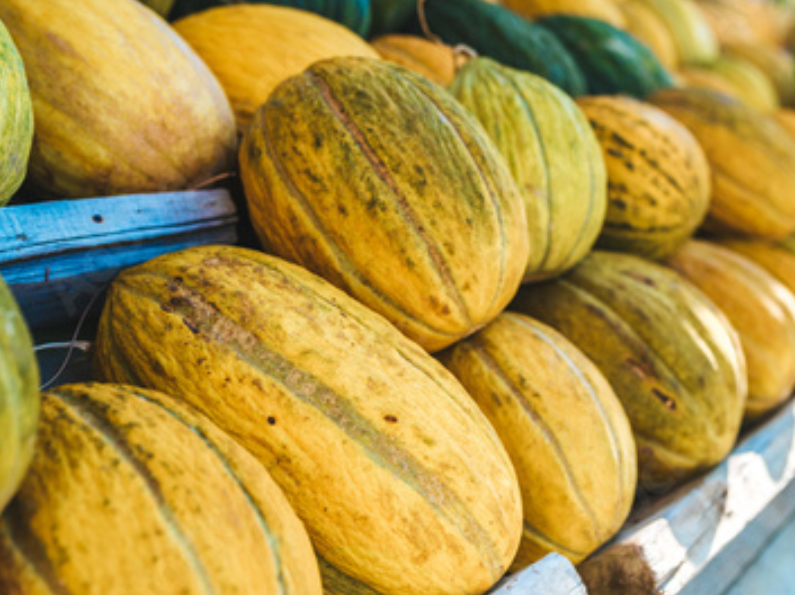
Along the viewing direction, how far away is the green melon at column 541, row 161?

The camera is 34.5 inches from the green melon at column 541, row 161.

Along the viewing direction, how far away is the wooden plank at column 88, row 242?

The camera is 26.4 inches from the wooden plank at column 88, row 242.

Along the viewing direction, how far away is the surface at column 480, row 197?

The camera is 29.1 inches from the surface at column 480, row 197.

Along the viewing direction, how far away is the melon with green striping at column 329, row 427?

The camera is 24.5 inches from the melon with green striping at column 329, row 427.

